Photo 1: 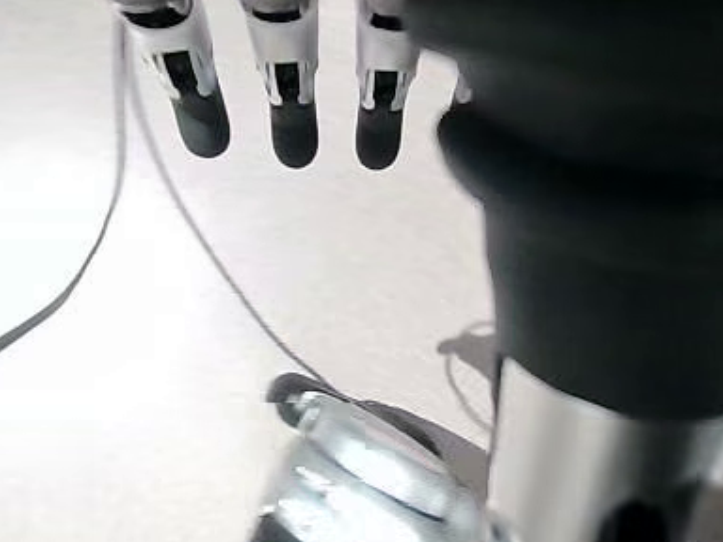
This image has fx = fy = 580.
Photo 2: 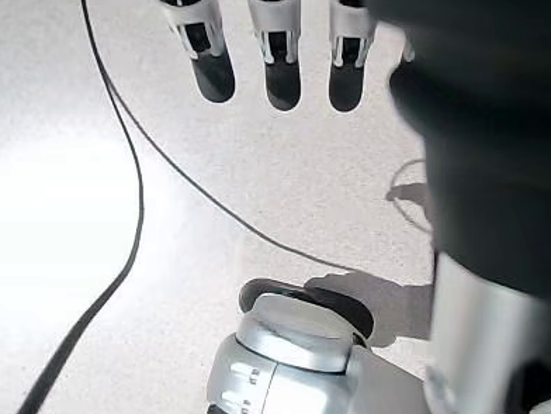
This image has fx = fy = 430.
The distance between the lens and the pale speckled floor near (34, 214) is 24.9 in.
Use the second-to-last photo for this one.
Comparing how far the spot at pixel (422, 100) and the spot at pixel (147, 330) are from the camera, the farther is the spot at pixel (422, 100).
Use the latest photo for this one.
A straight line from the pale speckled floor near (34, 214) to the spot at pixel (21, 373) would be 8.4 in long.
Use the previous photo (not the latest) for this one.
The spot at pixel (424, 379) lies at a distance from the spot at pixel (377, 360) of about 2.3 in.
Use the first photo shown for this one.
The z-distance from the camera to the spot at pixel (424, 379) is 25.9 in.
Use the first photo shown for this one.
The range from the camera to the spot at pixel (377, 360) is 25.8 in.
